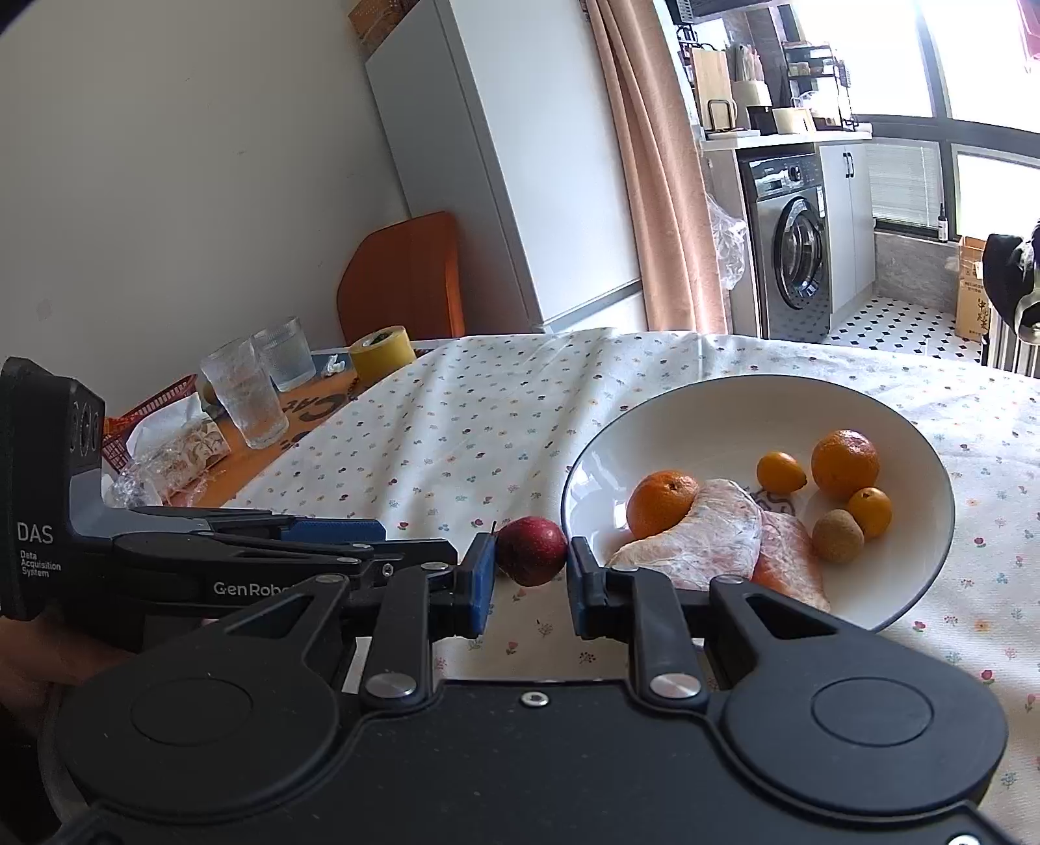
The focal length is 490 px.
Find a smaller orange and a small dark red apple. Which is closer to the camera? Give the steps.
Smaller orange: pixel (666, 494), depth ≈ 22.7 cm
Small dark red apple: pixel (528, 546), depth ≈ 13.2 cm
Depths: 13.2 < 22.7
Closer to the camera: small dark red apple
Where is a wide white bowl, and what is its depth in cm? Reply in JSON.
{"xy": [706, 429], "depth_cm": 29.5}
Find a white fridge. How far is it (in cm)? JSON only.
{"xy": [493, 104], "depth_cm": 83.3}
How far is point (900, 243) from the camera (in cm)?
185.0
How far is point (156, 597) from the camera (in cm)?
11.0
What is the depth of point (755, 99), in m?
1.506
